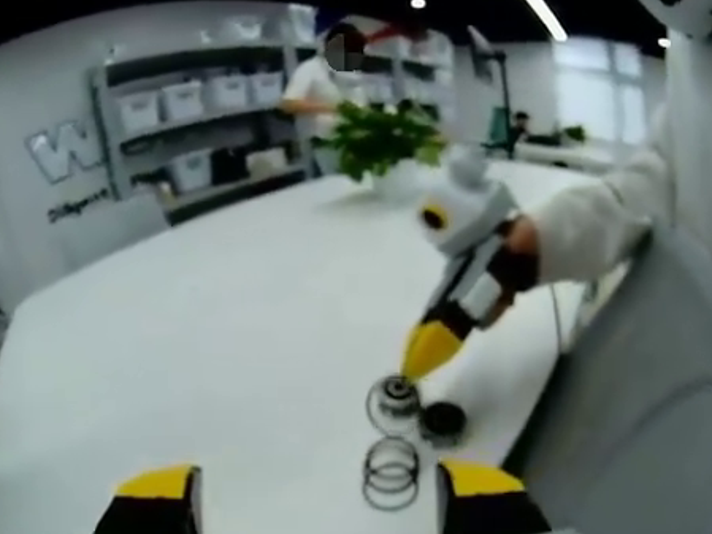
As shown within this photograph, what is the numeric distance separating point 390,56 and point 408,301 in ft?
11.797

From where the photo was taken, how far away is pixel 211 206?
8.620 ft

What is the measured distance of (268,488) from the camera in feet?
0.726

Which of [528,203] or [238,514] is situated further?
[528,203]

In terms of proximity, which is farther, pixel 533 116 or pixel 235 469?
pixel 533 116

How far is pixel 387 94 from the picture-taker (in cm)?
335.3

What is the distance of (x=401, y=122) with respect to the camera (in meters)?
0.892

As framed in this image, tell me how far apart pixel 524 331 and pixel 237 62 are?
113.89 inches

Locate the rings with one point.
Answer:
[392,471]

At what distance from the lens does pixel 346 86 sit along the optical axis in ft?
5.695

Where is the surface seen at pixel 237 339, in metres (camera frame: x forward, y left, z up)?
(0.422, 0.158, -0.096)

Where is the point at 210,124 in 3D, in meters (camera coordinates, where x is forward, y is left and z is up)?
(2.489, 1.175, 1.249)

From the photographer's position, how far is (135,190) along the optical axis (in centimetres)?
201.7

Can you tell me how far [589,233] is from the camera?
0.267 m

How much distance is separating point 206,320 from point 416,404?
0.340 meters

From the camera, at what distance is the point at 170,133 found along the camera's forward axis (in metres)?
2.269

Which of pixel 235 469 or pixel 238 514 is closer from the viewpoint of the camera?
pixel 238 514

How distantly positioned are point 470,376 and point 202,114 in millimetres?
2251
